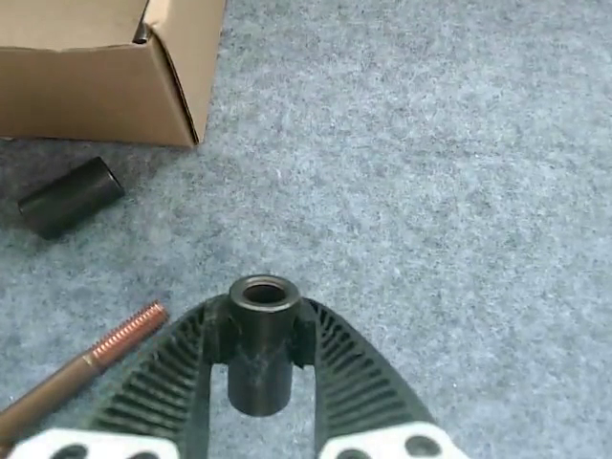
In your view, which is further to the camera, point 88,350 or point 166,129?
point 166,129

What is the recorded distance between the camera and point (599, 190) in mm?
183

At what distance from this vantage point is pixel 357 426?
0.262 feet

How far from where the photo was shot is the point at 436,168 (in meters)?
0.18

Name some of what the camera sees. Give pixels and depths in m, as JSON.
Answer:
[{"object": "upright sleeve", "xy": [259, 368], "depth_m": 0.111}]

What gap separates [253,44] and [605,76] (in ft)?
0.55

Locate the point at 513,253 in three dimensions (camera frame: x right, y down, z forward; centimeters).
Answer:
(8.4, 1.2, 17.2)

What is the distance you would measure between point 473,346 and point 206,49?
0.16 meters

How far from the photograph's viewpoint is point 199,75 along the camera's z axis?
173mm

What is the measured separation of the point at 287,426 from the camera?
14.8cm

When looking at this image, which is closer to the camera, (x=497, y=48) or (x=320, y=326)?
(x=320, y=326)

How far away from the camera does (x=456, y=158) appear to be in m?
0.19

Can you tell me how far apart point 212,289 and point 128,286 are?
0.03 meters

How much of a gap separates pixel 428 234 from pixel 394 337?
0.04 meters

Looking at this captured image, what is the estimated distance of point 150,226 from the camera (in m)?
0.17

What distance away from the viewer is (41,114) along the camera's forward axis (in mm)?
161

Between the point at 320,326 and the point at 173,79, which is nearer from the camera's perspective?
the point at 320,326

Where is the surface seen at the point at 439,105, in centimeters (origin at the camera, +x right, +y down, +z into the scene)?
(6.4, -5.3, 19.7)
